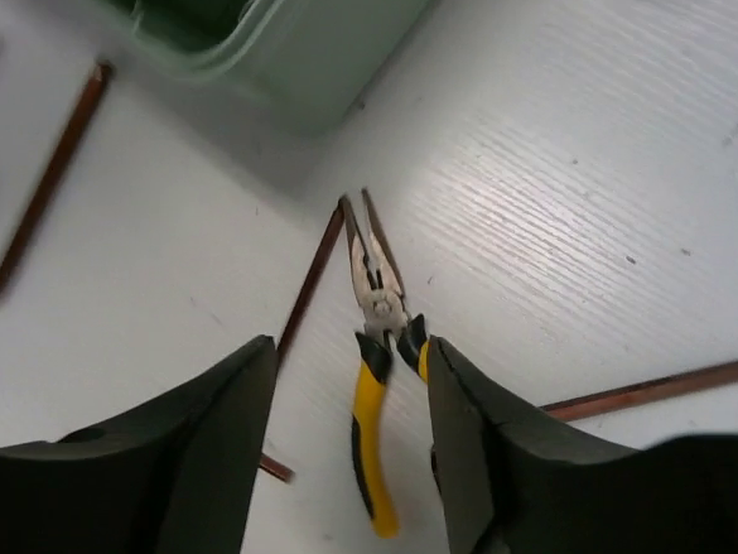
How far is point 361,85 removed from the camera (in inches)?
9.48

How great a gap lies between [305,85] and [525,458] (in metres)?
0.174

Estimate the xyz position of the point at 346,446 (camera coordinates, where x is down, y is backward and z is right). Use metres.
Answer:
(0.084, -0.244, -0.011)

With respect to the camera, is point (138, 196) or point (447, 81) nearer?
point (447, 81)

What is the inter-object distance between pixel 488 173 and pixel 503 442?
186mm

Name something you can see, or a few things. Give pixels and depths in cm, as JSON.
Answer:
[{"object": "brown hex key", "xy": [309, 287], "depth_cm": 25.6}]

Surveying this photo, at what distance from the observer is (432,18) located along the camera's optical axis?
0.835 ft

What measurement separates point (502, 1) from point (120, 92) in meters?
0.225

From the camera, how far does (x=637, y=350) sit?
0.702 feet

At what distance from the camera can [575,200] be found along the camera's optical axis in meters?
0.228

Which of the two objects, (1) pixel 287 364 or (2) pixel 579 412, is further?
(1) pixel 287 364

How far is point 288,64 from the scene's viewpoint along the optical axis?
0.577 ft

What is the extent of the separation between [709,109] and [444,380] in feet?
0.644

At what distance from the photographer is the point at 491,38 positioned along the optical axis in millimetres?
246

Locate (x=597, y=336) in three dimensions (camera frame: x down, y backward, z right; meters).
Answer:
(0.027, -0.219, 0.102)

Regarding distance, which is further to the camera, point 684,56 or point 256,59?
point 684,56

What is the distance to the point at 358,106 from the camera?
10.24 inches

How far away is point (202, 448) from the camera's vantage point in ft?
0.268
